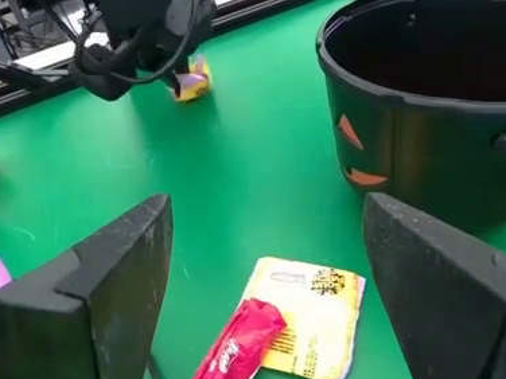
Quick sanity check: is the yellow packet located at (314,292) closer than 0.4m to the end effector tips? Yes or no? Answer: Yes
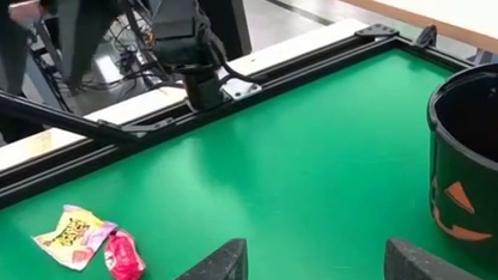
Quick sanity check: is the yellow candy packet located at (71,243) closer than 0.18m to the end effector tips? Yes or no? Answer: No
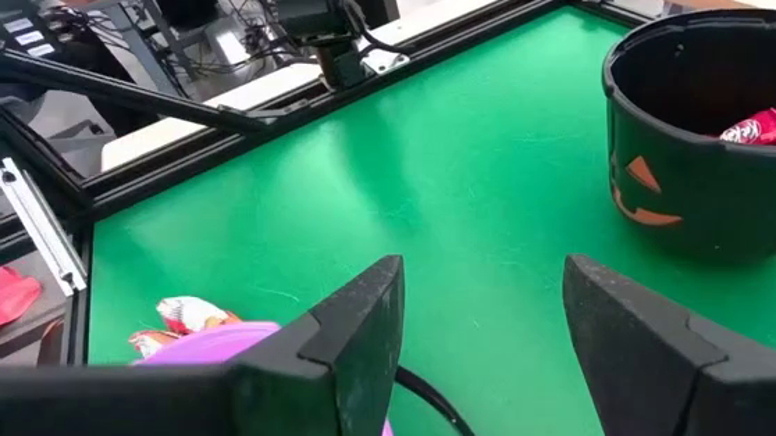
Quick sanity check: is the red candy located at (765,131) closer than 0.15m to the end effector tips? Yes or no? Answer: No
